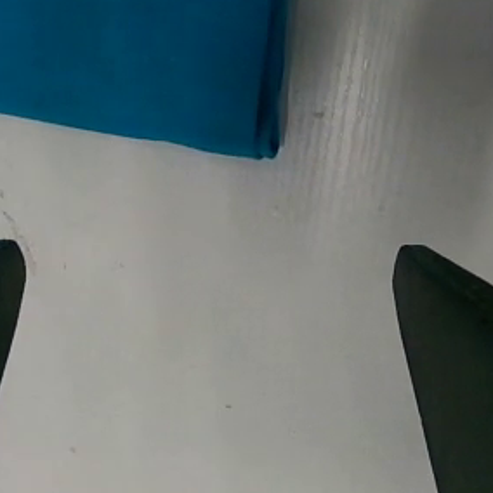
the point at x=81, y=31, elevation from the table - 0.00 meters
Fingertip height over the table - 0.08 meters
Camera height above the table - 0.20 meters
